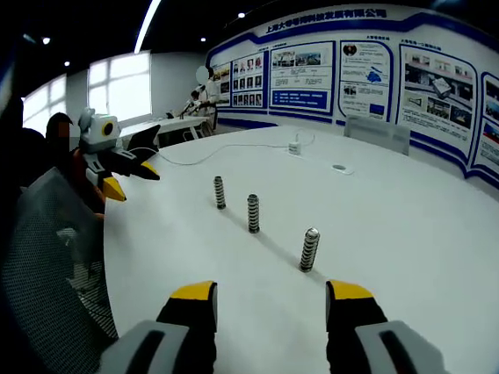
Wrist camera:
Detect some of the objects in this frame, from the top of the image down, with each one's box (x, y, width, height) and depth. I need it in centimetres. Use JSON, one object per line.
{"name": "information poster board", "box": [338, 40, 55, 81], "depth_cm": 157.8}
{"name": "information poster board", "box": [270, 41, 65, 73], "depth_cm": 217.8}
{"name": "information poster board", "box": [231, 53, 35, 55], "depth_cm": 291.1}
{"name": "information poster board", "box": [213, 62, 17, 45], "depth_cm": 342.0}
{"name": "gray mesh chair", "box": [344, 116, 66, 39], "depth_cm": 90.2}
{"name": "white table", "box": [120, 116, 88, 26], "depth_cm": 178.5}
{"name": "metal spring", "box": [213, 176, 13, 34], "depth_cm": 29.6}
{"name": "metal spring", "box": [248, 194, 12, 40], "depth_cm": 24.5}
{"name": "metal spring", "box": [300, 228, 20, 44], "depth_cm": 18.0}

